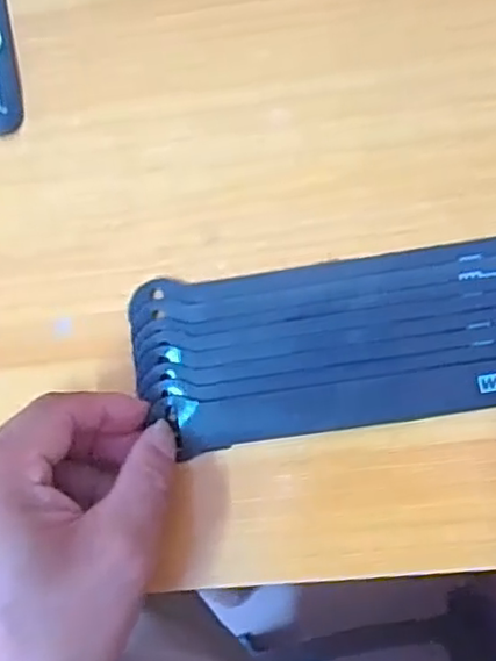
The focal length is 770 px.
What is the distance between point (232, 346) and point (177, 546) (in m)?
0.083

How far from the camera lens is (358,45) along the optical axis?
1.088ft

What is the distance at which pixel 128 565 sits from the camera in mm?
255

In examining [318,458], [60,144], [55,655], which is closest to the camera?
[55,655]

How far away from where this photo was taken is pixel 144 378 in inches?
12.36

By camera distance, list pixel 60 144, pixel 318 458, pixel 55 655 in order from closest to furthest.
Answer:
1. pixel 55 655
2. pixel 318 458
3. pixel 60 144

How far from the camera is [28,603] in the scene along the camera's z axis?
9.41 inches

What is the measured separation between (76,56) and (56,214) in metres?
0.071

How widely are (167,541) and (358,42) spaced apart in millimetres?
219

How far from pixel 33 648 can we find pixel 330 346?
0.159 metres

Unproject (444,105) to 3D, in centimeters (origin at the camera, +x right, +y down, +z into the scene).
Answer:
(7.9, -9.0, 32.3)

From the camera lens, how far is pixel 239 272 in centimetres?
32.2

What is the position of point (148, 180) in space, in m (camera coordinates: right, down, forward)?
(-0.043, -0.062, 0.333)

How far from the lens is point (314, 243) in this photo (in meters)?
0.321

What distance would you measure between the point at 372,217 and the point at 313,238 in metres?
0.025

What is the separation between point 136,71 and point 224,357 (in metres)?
0.132

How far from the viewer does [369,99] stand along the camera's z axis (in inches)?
12.86

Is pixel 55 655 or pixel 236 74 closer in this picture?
pixel 55 655

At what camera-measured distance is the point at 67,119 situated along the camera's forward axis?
34.4cm

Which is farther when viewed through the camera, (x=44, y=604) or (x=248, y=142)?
(x=248, y=142)

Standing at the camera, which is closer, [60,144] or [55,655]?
[55,655]

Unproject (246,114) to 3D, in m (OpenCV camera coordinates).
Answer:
(-0.001, -0.089, 0.332)

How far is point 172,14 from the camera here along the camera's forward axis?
1.127ft
